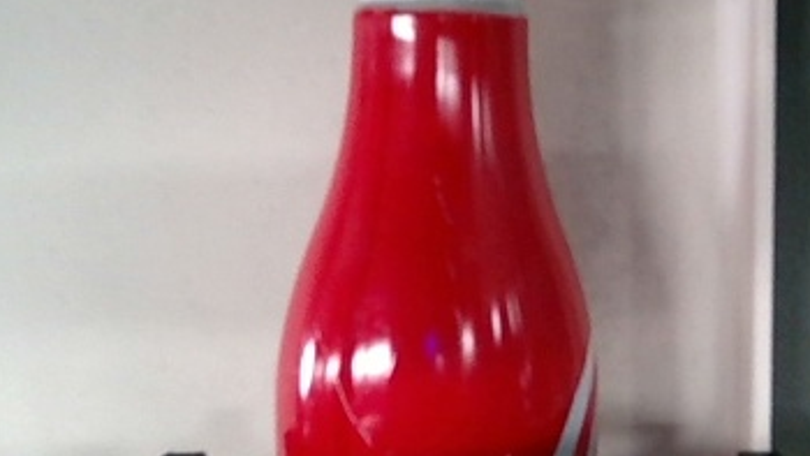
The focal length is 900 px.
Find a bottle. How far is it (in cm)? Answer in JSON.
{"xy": [440, 304], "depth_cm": 13.0}
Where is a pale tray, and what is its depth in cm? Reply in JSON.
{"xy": [49, 68], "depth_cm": 18.6}
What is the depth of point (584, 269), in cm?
17.1
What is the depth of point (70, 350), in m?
0.19
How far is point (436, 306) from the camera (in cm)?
13.0
